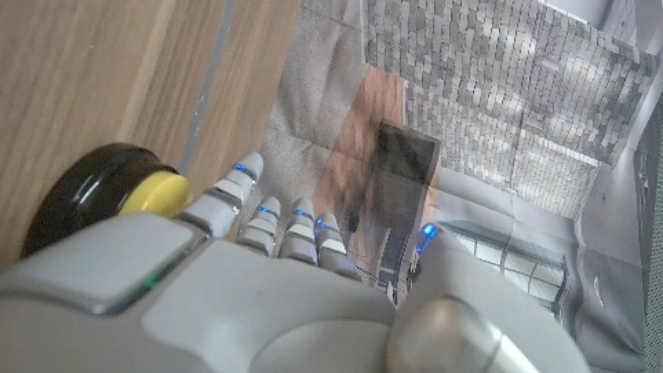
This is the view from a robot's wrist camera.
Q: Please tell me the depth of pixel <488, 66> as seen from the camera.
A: about 0.614m
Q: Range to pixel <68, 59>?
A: about 0.123m
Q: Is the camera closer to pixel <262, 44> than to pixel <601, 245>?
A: yes
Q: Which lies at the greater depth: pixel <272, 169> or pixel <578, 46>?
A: pixel <578, 46>
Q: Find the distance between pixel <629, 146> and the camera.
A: about 0.627m
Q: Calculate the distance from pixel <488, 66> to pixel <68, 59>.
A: about 0.679m
